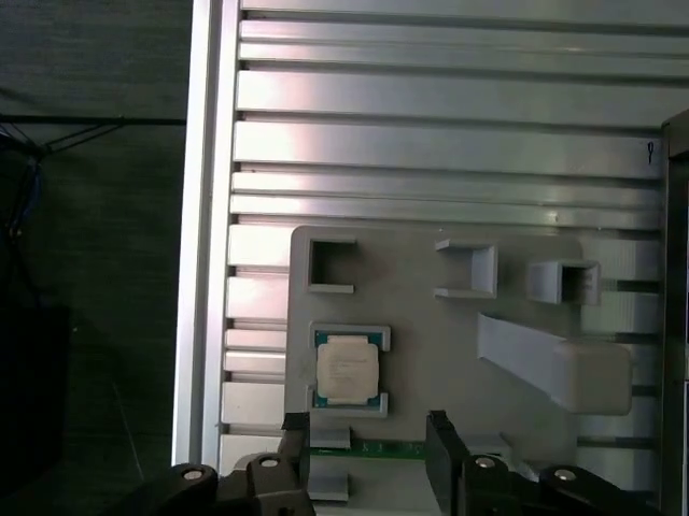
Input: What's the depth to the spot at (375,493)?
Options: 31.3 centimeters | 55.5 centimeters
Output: 31.3 centimeters
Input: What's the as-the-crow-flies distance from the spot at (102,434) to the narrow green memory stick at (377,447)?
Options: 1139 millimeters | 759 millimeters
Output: 1139 millimeters
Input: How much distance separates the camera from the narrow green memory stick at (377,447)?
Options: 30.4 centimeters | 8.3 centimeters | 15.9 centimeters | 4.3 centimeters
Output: 30.4 centimeters
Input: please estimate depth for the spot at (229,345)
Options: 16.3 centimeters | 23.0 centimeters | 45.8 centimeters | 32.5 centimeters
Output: 32.5 centimeters
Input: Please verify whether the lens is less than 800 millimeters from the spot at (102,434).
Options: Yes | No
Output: No
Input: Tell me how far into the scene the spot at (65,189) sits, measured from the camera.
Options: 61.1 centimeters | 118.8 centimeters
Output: 118.8 centimeters
